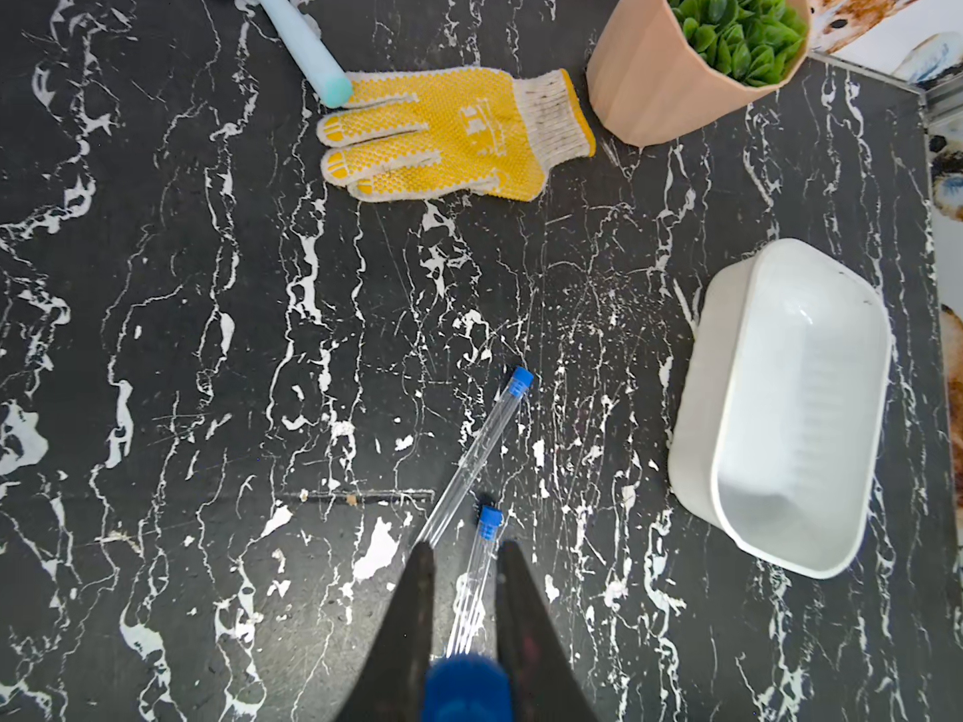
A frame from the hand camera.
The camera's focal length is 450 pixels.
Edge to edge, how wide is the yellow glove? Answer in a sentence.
From the image, the width of the yellow glove is estimated at 10.2 cm.

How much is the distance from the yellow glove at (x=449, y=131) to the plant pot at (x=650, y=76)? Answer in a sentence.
The segment joining the yellow glove and the plant pot has a length of 15.7 cm.

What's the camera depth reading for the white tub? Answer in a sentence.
From where the picture was taken, the white tub is about 38.3 cm away.

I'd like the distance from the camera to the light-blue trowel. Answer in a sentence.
The camera depth at the light-blue trowel is 32.9 cm.

